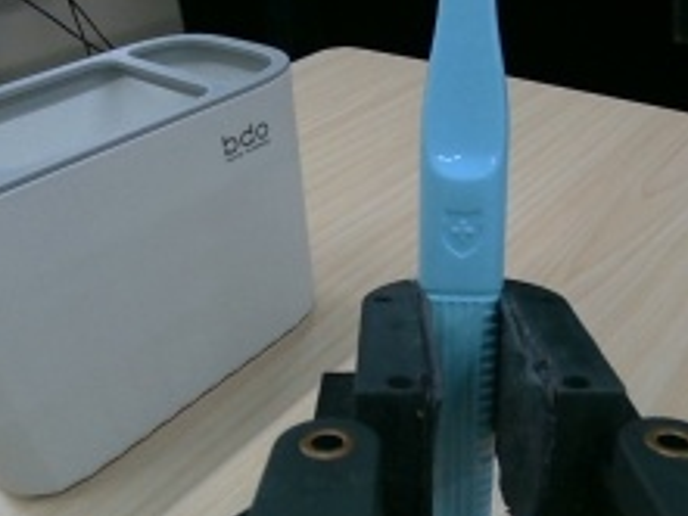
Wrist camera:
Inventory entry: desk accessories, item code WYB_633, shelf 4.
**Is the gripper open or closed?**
Closed on an object

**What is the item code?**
The item code is WYB_633.

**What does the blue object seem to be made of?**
It seems to be made of plastic.

**The surface at [449, 244] is it farther from camera than the holder seen at [57, 275]? Yes or no?**
no

**Quick one: depth of the ribbed handle seen at [462, 150], in cm?**
8.1 cm

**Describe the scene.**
A black gripper holds a light blue handle with a ribbed lower part and a small shield emblem. To the left, a white container with a grey top and the letters "bdo" stands on a light wood-grain table. The background is mostly dark.

